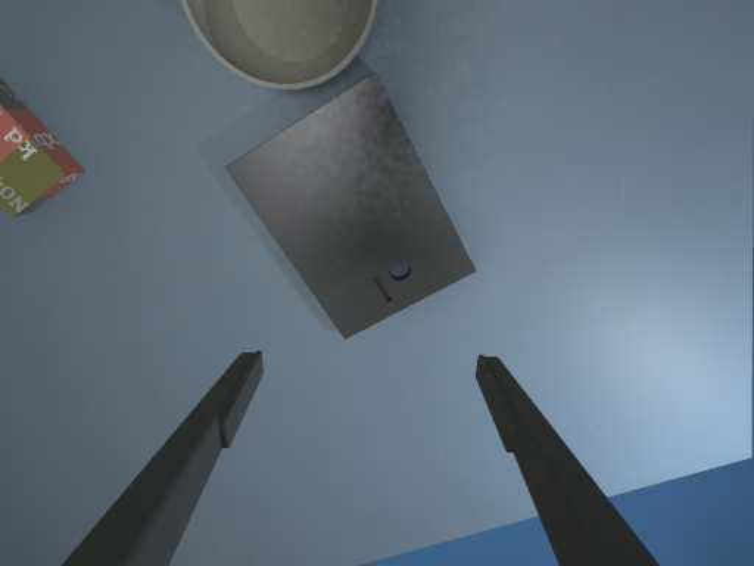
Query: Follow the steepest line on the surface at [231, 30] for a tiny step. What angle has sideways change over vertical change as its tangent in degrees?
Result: approximately 37 degrees
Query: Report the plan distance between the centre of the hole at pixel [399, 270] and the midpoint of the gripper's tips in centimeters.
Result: approximately 5.8 centimetres
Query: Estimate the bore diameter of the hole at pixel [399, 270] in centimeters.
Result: approximately 2.1 centimetres
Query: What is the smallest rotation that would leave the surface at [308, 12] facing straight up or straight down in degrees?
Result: approximately 0 degrees
